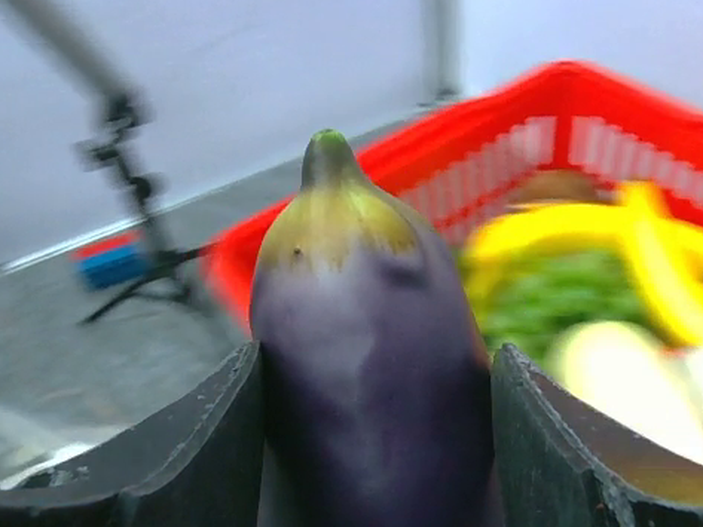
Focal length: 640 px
Which one is more distant from the lens: pixel (506, 305) or pixel (529, 14)?
Answer:
pixel (529, 14)
Which is nearer in depth, pixel (543, 348) or pixel (690, 0)?
Answer:
pixel (543, 348)
How far is pixel (529, 14) located from pixel (543, 348) (centimetres)? Spell it out.
Answer:
fifty centimetres
Is it pixel (222, 273) or pixel (366, 226) that's farther from the camera?
Answer:
pixel (222, 273)
Estimate the distance between the camera and pixel (500, 316). Report lengths in centimetres. Spell it out.
Answer:
thirty-nine centimetres
what's the real distance pixel (222, 273) to pixel (690, 0)
Report lengths in centimetres. Spell it out.
Answer:
forty-six centimetres
